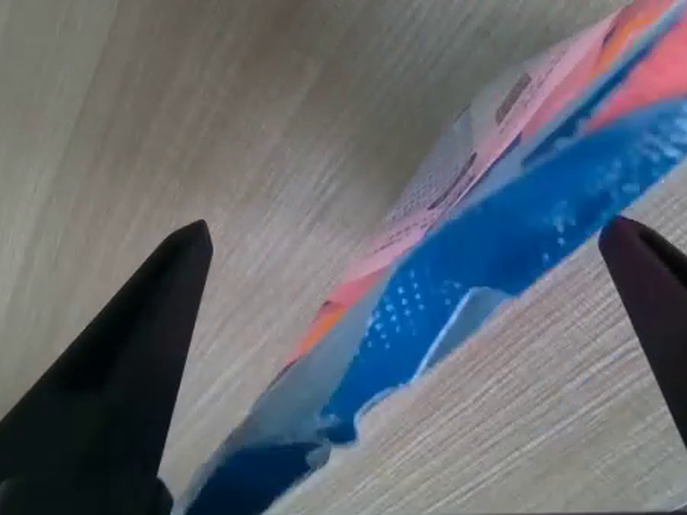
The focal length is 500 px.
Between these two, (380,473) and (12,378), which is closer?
(380,473)

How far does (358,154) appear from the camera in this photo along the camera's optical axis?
0.231 meters

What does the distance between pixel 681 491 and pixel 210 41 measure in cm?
30.3

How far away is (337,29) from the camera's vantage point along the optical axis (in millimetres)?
218

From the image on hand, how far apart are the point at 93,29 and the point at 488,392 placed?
10.99 inches

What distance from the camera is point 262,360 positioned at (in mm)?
291

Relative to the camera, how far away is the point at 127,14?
0.260 meters

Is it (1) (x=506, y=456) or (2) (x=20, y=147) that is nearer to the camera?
(1) (x=506, y=456)

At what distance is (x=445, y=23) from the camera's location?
20.0 centimetres

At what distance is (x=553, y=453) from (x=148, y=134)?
0.266 metres

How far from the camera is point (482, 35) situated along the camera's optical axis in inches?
7.71

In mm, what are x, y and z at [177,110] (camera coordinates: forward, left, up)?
(265, 86, 77)

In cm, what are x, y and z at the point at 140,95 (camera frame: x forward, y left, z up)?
(27.1, 10.8, 8.7)

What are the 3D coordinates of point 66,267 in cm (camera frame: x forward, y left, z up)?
(33.8, 18.4, -0.7)

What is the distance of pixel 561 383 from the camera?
0.734 feet

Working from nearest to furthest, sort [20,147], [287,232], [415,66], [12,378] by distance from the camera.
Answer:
[415,66] → [287,232] → [20,147] → [12,378]

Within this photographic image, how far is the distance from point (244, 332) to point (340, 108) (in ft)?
0.457

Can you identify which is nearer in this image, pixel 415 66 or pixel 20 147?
pixel 415 66

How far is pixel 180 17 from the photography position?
0.813 ft

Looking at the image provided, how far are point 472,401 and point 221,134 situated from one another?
18.4cm

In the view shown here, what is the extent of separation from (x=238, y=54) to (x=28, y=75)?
0.150 m

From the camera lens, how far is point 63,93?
29.5 cm

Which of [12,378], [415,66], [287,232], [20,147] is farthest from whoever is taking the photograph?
[12,378]
